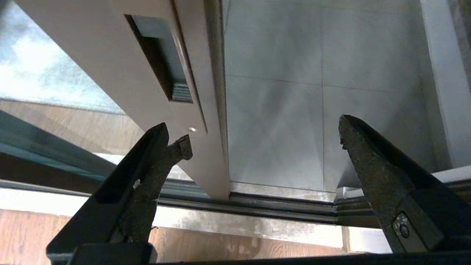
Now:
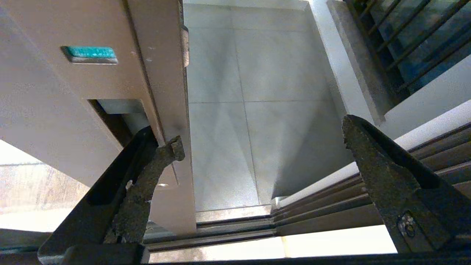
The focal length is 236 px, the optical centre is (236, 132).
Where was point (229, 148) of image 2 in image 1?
[301, 129]
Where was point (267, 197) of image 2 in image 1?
[333, 185]
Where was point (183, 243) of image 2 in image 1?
[246, 211]
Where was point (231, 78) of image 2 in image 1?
[313, 59]
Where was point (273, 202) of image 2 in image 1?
[339, 191]
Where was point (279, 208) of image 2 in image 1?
[345, 198]
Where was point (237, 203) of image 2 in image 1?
[301, 184]
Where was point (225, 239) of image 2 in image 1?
[285, 215]
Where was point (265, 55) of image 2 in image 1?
[352, 38]
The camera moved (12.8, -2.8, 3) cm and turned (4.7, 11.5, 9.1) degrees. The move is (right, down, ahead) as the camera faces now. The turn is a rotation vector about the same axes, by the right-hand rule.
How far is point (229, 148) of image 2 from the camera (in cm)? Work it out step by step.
In image 1: (301, 129)
Lens distortion: small
With the camera's turn undone = (301, 129) rotated by (-4.7, -11.5, -9.1) degrees = (253, 142)
Parallax in x = 253 - 229 = 24 px
Pixels from centre = 253 - 236 = 17 px
Depth = (focal length · move right - pixels from centre · move ahead) / parallax = (236 · 12.8 - 17 · 3) / 24 = (3020.8 - 51) / 24 = 2969.8 / 24 = 123.7 cm
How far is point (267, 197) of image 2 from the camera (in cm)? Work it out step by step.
In image 1: (333, 185)
Lens distortion: small
With the camera's turn undone = (333, 185) rotated by (-4.7, -11.5, -9.1) degrees = (291, 190)
Parallax in x = 291 - 267 = 24 px
Pixels from centre = 291 - 236 = 55 px
Depth = (focal length · move right - pixels from centre · move ahead) / parallax = (236 · 12.8 - 55 · 3) / 24 = (3020.8 - 165) / 24 = 2855.8 / 24 = 119.0 cm
